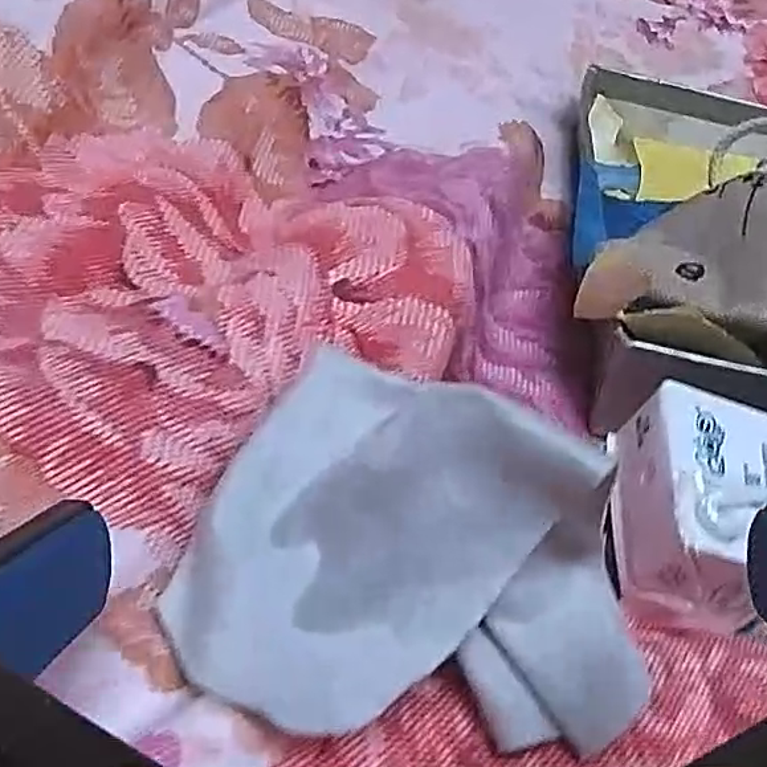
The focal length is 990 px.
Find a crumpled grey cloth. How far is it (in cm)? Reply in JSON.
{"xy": [404, 598], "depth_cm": 16.5}
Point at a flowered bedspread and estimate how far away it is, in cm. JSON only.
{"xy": [179, 207], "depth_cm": 26.4}
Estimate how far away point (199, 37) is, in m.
0.333
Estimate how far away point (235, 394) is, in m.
0.212
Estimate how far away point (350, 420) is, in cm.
19.4
